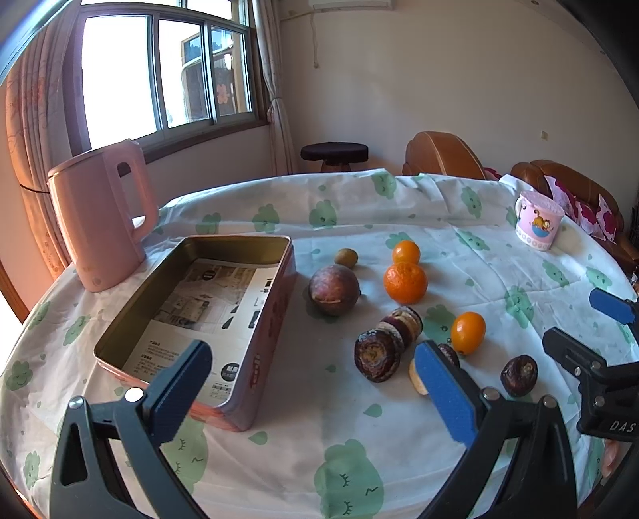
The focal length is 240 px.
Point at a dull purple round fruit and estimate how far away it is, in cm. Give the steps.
Pixel: (334, 290)
Edge pixels: (323, 267), (345, 313)
Size in the image = sqrt((345 - 323)^2 + (313 - 267)^2) = 51 px
Actual size ≈ 4.6 cm
Distance from the camera = focal length * actual size / size in the image = 240 * 4.6 / 51 = 21.6 cm
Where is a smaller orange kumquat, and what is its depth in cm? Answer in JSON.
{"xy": [406, 252], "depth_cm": 27.3}
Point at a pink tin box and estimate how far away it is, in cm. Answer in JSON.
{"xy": [276, 311], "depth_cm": 21.1}
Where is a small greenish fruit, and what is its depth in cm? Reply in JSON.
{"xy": [346, 258], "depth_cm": 28.4}
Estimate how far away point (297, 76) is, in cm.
186.0
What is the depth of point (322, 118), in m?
2.10
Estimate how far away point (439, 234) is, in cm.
34.8
